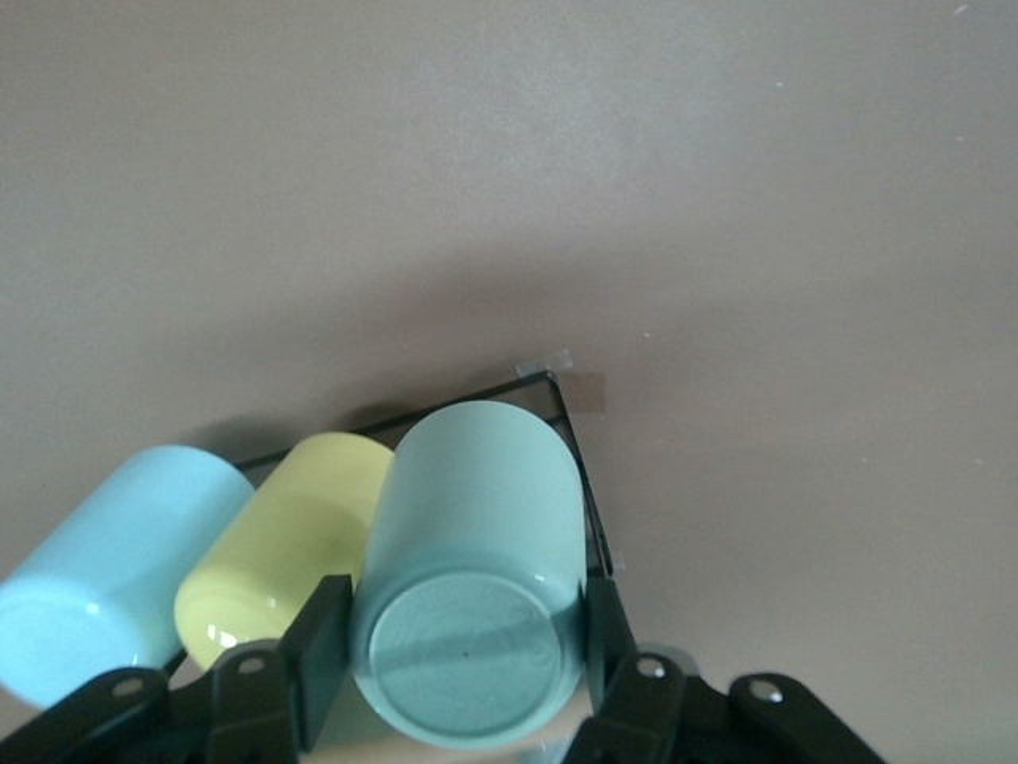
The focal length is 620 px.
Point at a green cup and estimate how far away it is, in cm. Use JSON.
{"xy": [474, 589], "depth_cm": 13.3}
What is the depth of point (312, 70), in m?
0.298
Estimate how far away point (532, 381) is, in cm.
34.3
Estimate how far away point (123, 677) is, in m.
0.107
